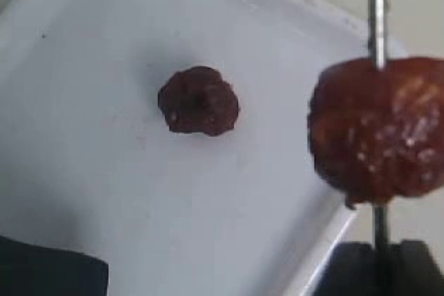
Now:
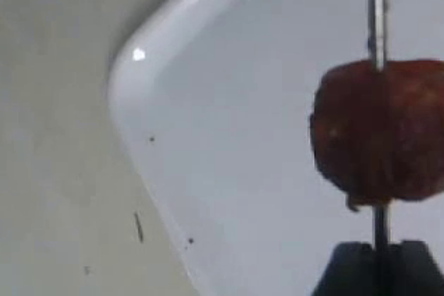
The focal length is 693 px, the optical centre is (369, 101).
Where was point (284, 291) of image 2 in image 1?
out of view
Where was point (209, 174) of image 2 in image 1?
out of view
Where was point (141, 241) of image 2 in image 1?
out of view
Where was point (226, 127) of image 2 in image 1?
out of view
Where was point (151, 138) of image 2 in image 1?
out of view
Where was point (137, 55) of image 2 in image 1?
out of view
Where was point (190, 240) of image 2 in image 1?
out of view
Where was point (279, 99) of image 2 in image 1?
out of view
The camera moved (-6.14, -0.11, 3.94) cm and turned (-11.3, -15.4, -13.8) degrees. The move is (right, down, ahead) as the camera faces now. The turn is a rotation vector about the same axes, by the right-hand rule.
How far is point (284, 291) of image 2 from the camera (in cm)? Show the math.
In image 1: out of view, so can't triangulate
Depth ≈ 26.1 cm
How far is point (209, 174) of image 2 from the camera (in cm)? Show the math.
In image 1: out of view, so can't triangulate
Depth ≈ 28.7 cm
